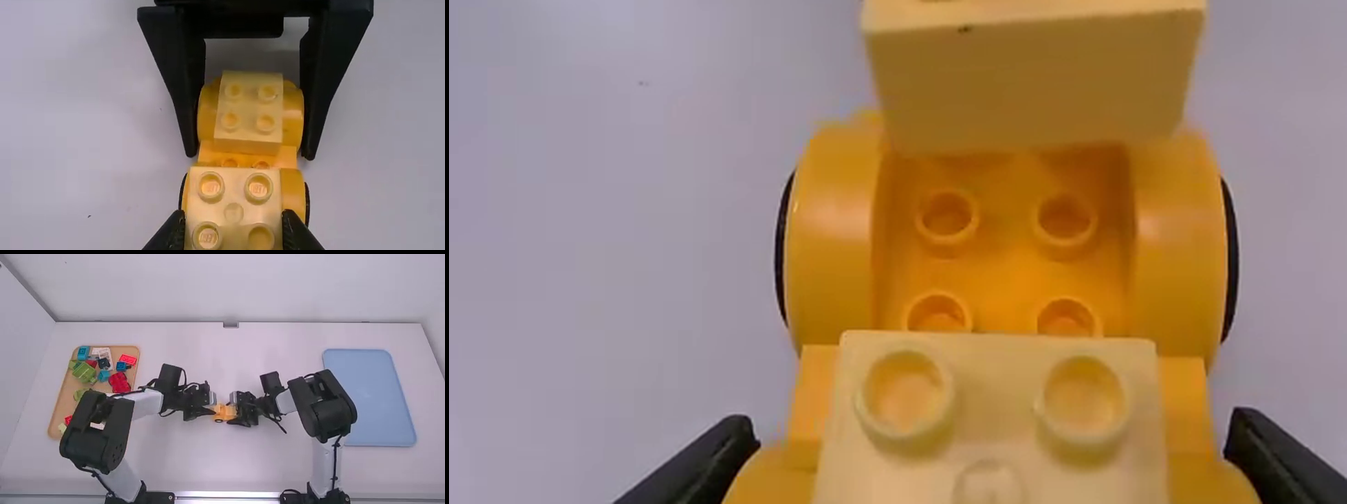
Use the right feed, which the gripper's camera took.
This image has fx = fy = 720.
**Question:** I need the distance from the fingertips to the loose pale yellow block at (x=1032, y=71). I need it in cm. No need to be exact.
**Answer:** 5 cm.

